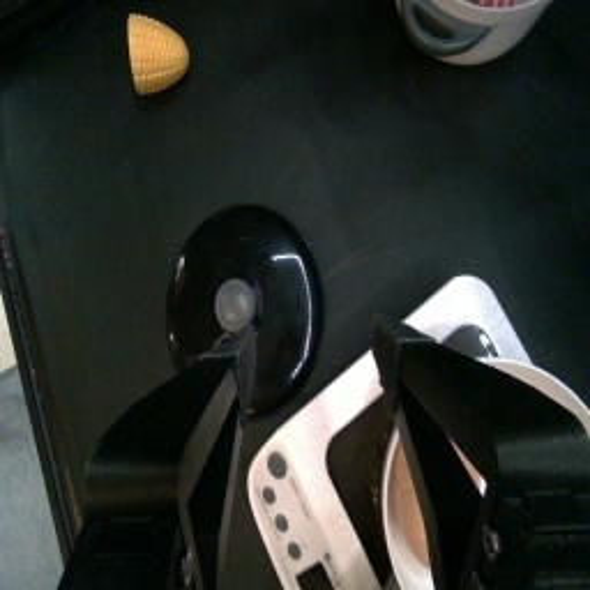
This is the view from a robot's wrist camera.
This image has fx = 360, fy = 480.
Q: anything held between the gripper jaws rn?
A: No, the jaws are open with nothing gripped between them.
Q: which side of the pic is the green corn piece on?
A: The corn piece is yellow, not green, and it's on the left near the top.
Q: What's the range from the camera to the glossy black round disc at (243,293)? Use a full sentence.
A: The depth at the glossy black round disc at (243,293) is 23.7cm.
Q: Estimate depth: the point at (167,54). Use a full sentence.
A: The point at (167,54) has a depth from the camera of 26.7cm.
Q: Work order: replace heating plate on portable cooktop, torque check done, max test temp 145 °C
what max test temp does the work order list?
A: 145 °C
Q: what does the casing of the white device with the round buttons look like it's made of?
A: Looks like plastic
Q: Work out how far the point at (360,61) is from the camera's viewpoint. Tell me briefly.
A: Measured from the camera, the point at (360,61) is 26.8cm away.
Q: Find the distance between the point at (171,203) and the glossy black round disc at (243,293). Use a full sentence.
A: The straight-line distance between the point at (171,203) and the glossy black round disc at (243,293) is 8.8cm.
